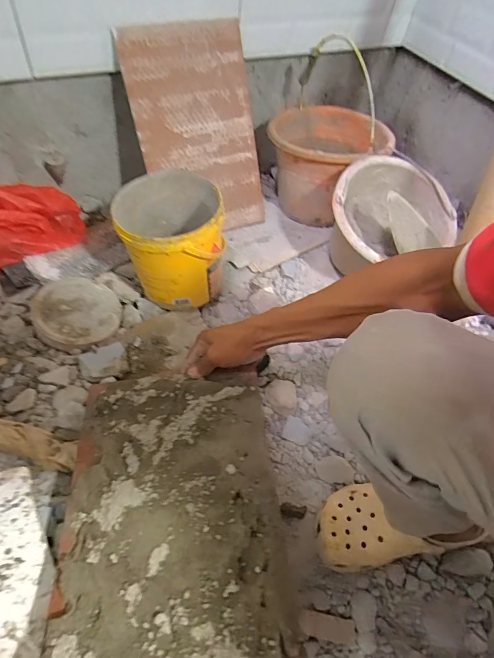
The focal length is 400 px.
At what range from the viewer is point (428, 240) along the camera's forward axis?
2.451 ft

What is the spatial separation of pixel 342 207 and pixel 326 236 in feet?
0.841

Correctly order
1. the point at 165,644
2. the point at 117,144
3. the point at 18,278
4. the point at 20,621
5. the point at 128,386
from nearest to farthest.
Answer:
the point at 165,644 < the point at 20,621 < the point at 128,386 < the point at 18,278 < the point at 117,144

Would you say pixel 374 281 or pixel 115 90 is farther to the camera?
pixel 115 90

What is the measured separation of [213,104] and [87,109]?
26.4 centimetres

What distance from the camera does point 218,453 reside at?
1.657 ft

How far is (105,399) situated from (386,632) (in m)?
0.505

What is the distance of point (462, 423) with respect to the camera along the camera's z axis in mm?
278

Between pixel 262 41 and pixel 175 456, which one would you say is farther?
pixel 262 41

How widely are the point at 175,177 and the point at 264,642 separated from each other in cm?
70.1

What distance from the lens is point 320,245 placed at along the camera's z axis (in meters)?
0.979

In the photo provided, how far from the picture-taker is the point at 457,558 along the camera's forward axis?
589 mm

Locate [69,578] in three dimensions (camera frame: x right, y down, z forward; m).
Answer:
(-0.185, 0.261, 0.418)

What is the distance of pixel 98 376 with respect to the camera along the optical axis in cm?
67.8

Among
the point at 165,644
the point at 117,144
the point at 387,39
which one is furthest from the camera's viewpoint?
the point at 387,39

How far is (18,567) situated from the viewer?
1.544 ft

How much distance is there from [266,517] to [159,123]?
754 millimetres

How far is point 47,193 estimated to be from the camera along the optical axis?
79.6cm

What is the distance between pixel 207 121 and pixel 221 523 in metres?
0.783

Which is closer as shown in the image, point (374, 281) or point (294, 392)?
point (374, 281)

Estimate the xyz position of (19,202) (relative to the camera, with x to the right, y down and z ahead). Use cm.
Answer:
(-41.5, -23.1, 72.0)

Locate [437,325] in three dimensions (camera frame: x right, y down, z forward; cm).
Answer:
(14.4, -0.3, 30.4)

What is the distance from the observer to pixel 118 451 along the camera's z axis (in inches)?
20.56
